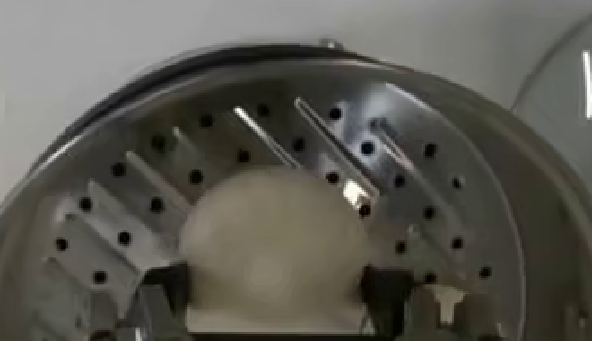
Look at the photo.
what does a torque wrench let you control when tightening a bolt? how much torque is applied
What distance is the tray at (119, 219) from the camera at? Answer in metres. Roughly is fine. 0.28
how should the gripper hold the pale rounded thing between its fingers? gently, with light even pressure
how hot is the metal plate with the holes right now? can't tell from a photo
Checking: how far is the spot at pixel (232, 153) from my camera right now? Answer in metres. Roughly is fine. 0.29
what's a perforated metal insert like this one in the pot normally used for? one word Steaming
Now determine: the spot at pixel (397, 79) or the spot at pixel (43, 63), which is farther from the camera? spot at pixel (43, 63)
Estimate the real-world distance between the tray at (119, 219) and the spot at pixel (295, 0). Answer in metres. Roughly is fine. 0.21
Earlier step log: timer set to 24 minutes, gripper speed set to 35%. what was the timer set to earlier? The timer was set to 24 minutes.
